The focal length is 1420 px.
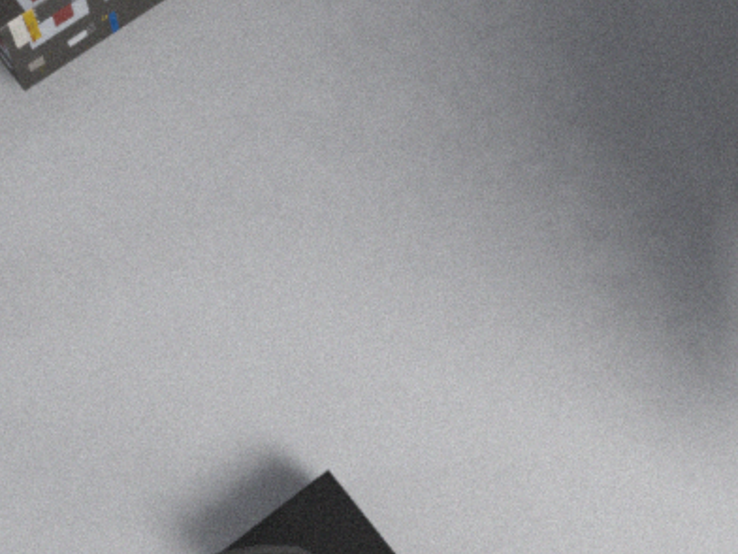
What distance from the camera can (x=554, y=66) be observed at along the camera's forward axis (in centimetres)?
85.7

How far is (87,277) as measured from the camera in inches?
31.51

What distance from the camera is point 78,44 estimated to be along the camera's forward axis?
0.83m

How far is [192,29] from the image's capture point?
2.806ft

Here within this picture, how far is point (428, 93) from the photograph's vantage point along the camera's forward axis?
2.781 feet
